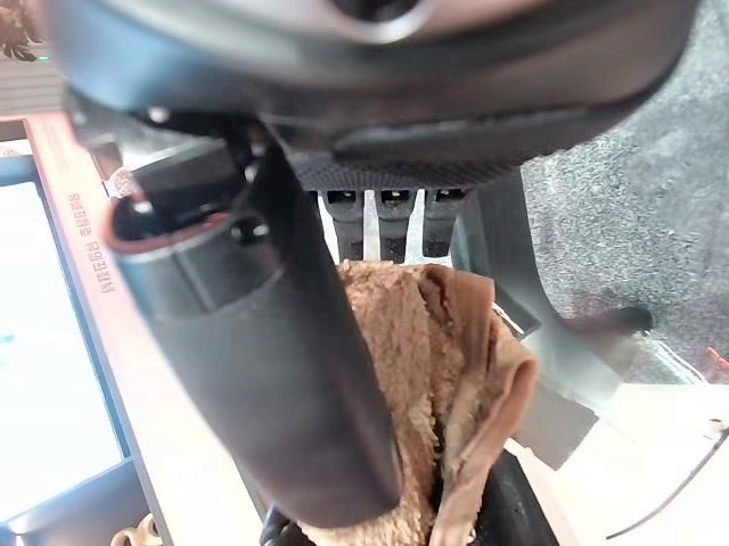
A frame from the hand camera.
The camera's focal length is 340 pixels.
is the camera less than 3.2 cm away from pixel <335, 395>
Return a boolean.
false
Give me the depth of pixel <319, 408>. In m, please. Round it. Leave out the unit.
0.07
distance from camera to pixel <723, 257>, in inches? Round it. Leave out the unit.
17
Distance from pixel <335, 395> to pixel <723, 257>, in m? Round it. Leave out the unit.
0.60
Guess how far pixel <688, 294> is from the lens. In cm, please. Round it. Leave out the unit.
48
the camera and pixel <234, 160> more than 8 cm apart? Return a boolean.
false
